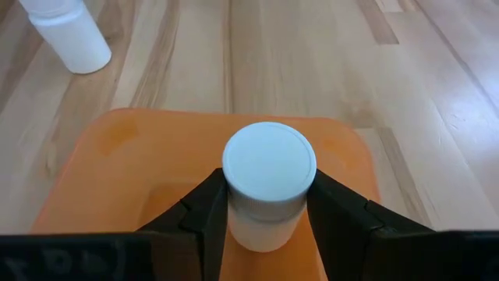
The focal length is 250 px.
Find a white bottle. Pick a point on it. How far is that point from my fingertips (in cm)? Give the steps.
Where the fingertips would meet: pixel (272, 184), depth: about 10.9 cm
White bottle: pixel (61, 19), depth: about 18.4 cm
Ahead = object depth - fingertip depth = 18.4 - 10.9 = 7.5 cm
Right of the fingertips: about -14.8 cm
Down from the fingertips: about -10.7 cm
Distance = sqrt(ahead^2 + right^2 + down^2) = sqrt(7.5^2 + (-14.8)^2 + (-10.7)^2) = 19.7 cm
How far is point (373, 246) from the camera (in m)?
0.06
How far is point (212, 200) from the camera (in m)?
0.07
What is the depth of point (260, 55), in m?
0.24
